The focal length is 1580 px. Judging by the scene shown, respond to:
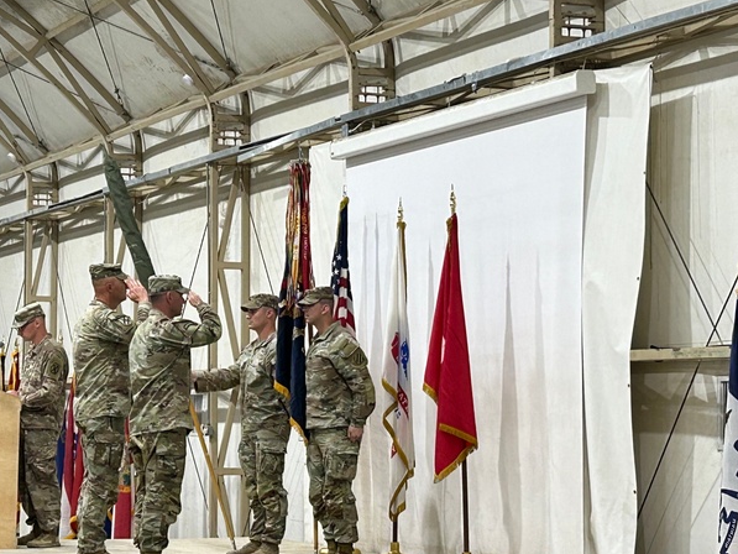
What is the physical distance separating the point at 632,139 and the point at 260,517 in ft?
10.4

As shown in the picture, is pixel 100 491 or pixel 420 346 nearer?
pixel 100 491

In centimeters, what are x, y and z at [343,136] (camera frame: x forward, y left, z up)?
(1110, 18, 99)

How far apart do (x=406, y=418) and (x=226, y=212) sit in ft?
13.0

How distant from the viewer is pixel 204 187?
13.6 meters

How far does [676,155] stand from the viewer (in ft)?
26.8

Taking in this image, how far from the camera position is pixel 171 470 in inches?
291

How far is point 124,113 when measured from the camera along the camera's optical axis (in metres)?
14.6

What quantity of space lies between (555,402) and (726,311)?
114 cm

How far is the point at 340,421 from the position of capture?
332 inches

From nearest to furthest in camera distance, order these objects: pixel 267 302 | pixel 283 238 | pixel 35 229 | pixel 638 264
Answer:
pixel 638 264 < pixel 267 302 < pixel 283 238 < pixel 35 229

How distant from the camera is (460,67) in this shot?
10.0 meters

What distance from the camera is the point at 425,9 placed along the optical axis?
33.9 feet

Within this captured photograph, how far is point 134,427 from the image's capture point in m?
7.44

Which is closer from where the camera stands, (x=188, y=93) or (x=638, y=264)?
(x=638, y=264)

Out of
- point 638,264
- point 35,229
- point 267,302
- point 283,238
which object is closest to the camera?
point 638,264

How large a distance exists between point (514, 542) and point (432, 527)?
88 centimetres

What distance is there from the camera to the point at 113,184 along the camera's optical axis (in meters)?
7.87

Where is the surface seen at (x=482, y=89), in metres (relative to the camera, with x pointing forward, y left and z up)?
(9.60, -0.69, 1.13)

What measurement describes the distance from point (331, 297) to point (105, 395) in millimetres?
1390

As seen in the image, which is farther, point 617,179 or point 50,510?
point 50,510

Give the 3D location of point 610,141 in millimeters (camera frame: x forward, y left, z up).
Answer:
(8327, -1261, 709)

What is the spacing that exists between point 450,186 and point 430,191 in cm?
23
